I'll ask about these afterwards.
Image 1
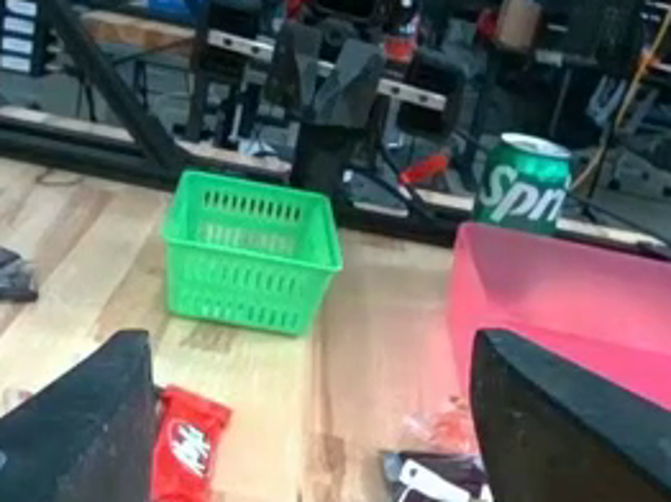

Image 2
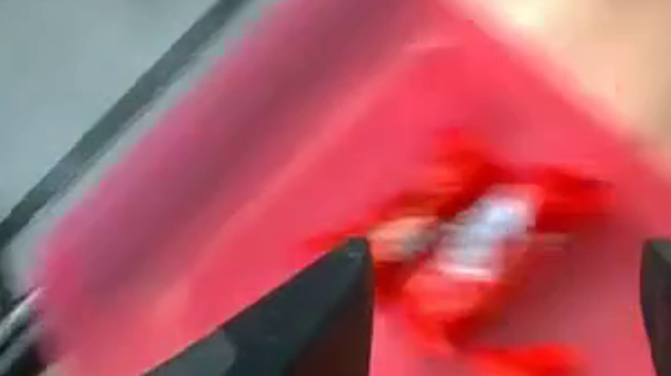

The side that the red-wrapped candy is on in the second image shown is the right.
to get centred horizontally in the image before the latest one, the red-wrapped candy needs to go right.
